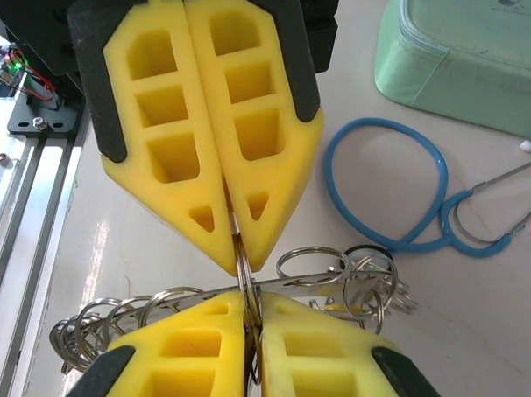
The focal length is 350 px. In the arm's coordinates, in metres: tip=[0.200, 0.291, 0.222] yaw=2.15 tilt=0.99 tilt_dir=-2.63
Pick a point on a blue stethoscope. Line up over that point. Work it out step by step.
Blue stethoscope: pixel (385, 122)
Where the gripper would land: (225, 357)
Gap right in the image: about 0.177 m
Gap up in the image: about 0.247 m
Image right, in the arm's axes = (cos(yaw), sin(yaw)) = (cos(2.15), sin(2.15)) = (-0.547, 0.837)
Image up, in the arm's axes = (-sin(yaw), cos(yaw)) = (-0.837, -0.547)
Move = gap right * image right + gap up * image up = 0.177 * (-0.547, 0.837) + 0.247 * (-0.837, -0.547) = (-0.304, 0.013) m
Target = tip + move = (0.200, 0.291) + (-0.304, 0.013) = (-0.104, 0.304) m
Distance to move = sqrt((-0.304)^2 + 0.013^2) = 0.304 m
Lined up to begin with (within 0.02 m)? 0.304 >= 0.02, so no
